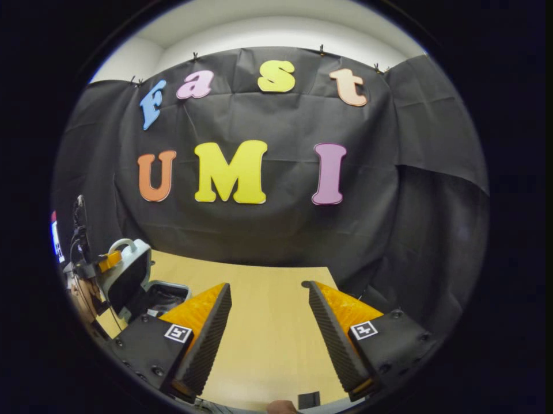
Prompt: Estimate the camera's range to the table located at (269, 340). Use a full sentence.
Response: From the viewpoint of this photo, the table located at (269, 340) is 41.7 cm away.

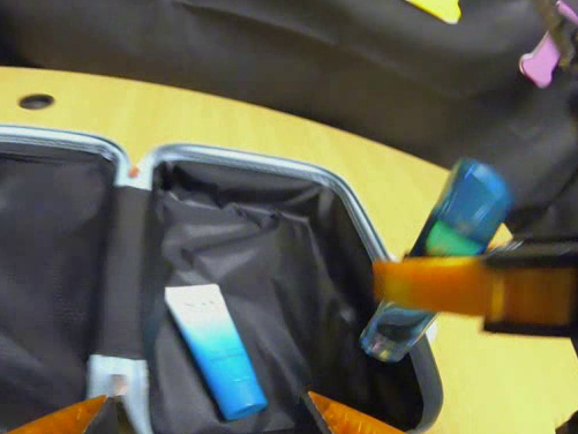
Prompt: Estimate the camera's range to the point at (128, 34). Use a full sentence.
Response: From the viewpoint of this photo, the point at (128, 34) is 49.8 cm away.

